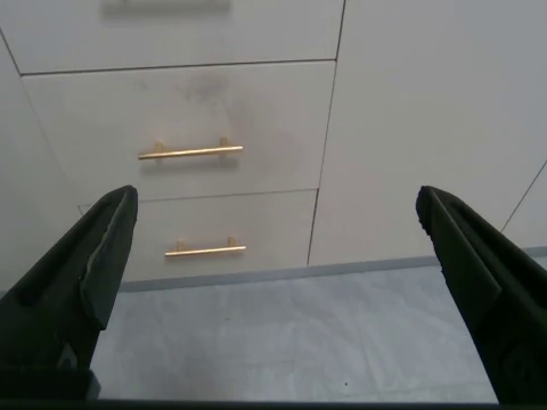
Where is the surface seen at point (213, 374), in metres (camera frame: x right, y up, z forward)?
(-0.115, -0.324, 0.711)

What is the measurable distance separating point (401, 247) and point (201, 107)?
513 millimetres

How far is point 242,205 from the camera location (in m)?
0.63

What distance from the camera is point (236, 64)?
46.5 centimetres

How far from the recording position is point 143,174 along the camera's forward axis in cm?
55.3

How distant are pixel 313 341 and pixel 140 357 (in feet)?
1.14

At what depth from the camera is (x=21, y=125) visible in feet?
1.57

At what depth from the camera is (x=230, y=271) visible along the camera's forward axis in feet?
2.45

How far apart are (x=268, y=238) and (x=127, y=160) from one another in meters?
0.29

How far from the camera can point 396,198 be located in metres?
0.68

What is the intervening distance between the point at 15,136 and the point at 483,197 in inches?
30.74

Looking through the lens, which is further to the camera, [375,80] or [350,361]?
[350,361]

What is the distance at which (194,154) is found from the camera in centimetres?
52.0

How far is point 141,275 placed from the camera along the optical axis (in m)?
0.71

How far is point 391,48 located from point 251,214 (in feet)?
1.08

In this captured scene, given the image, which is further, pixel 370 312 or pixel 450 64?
pixel 370 312

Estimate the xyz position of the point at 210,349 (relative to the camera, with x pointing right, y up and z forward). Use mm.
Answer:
(-127, -289, 744)

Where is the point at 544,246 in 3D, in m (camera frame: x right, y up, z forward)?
(0.610, -0.094, 0.878)

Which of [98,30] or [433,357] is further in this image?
[433,357]

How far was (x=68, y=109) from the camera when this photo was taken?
1.535ft

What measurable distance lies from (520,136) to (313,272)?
0.48 meters
